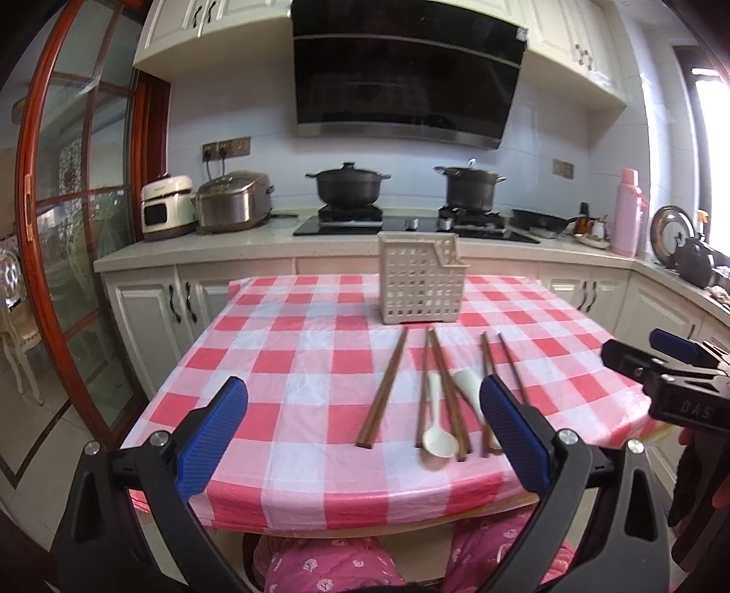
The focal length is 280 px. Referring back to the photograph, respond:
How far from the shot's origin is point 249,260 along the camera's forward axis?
71.5 cm

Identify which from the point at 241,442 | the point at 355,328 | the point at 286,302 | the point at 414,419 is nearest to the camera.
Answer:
the point at 241,442

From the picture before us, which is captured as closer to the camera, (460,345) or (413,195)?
(460,345)

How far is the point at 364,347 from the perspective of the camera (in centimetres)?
42.3

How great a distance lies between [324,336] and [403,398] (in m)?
0.181

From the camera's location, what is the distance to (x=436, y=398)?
0.311 meters

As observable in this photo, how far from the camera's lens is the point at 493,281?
0.720 meters

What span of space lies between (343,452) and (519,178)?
58.86 inches

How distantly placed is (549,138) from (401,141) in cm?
86.7

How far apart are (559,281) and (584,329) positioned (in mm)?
434

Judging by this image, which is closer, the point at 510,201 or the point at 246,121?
the point at 246,121

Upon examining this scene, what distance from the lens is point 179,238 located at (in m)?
0.869

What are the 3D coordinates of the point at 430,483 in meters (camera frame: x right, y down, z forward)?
(0.060, 0.165, 0.210)

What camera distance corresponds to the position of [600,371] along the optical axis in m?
0.327

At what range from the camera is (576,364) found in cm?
35.4

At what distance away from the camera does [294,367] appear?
1.221 ft

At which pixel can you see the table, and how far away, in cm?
(292, 365), 37.7 cm

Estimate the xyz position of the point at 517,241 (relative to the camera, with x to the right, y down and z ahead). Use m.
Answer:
(0.494, -0.188, 0.799)
